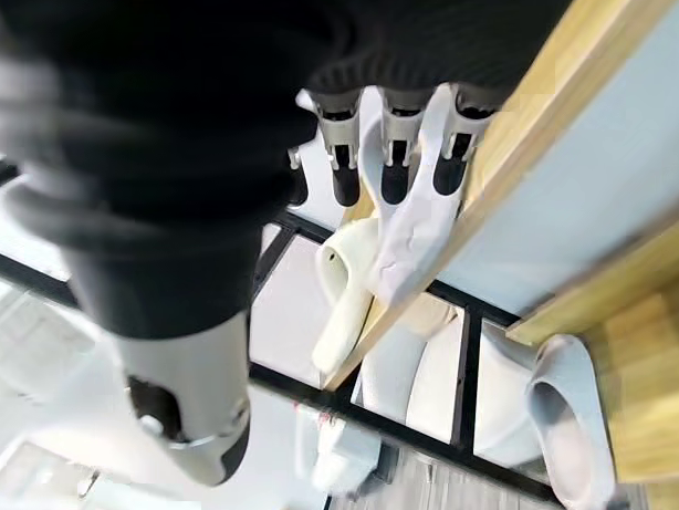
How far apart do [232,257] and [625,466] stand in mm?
499

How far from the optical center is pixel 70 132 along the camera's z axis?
0.139ft

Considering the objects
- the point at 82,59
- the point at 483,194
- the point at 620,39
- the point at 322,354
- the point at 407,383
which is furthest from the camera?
the point at 407,383

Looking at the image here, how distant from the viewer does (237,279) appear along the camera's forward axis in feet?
0.205

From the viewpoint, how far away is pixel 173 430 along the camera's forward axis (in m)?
0.079

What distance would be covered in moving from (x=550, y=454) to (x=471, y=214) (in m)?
0.408

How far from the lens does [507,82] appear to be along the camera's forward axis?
74 millimetres

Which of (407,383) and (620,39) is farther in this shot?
(407,383)

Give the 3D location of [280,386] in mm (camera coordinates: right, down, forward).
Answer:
(-74, 165, 425)

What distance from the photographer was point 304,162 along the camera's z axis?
0.535 metres

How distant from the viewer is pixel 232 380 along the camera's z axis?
0.077 metres

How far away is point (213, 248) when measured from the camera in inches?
2.20

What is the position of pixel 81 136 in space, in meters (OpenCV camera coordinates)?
(-0.032, -0.015, 0.043)

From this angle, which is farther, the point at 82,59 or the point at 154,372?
the point at 154,372

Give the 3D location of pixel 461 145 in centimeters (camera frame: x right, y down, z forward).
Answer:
(4.6, -4.1, 13.6)

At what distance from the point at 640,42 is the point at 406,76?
12.6cm

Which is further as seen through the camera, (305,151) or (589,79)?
(305,151)

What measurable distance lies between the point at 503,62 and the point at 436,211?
14.5cm

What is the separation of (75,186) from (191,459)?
0.077m

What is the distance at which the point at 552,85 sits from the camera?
16.5cm

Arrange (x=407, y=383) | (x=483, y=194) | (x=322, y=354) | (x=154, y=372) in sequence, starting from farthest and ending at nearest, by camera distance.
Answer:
(x=407, y=383) > (x=322, y=354) > (x=483, y=194) > (x=154, y=372)

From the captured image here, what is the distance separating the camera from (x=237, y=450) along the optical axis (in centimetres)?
9.6

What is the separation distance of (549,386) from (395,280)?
38.5cm
